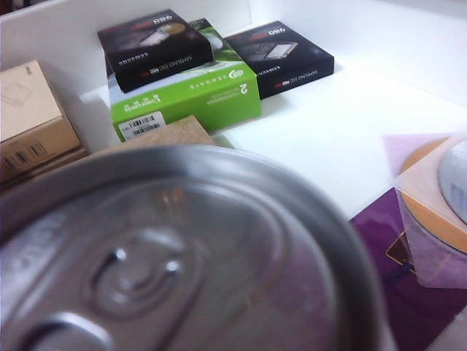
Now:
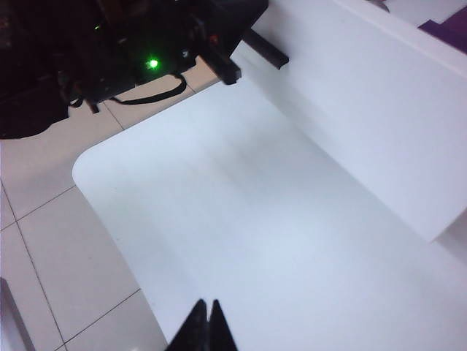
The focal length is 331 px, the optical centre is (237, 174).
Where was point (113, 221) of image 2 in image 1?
out of view
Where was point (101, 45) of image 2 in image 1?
out of view
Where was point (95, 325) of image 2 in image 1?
out of view
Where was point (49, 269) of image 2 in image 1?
out of view
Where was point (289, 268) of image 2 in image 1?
out of view
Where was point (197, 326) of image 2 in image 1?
on the gripper
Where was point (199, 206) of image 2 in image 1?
out of view
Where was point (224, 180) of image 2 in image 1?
out of view
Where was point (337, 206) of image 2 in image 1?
out of view
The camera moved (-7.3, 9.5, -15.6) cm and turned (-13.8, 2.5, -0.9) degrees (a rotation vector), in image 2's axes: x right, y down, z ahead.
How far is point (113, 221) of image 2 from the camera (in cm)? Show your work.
Match in image 1: out of view, so can't triangulate
Estimated depth ≈ 51.7 cm
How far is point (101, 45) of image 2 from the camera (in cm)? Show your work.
Match in image 1: out of view, so can't triangulate
Estimated depth ≈ 26.5 cm
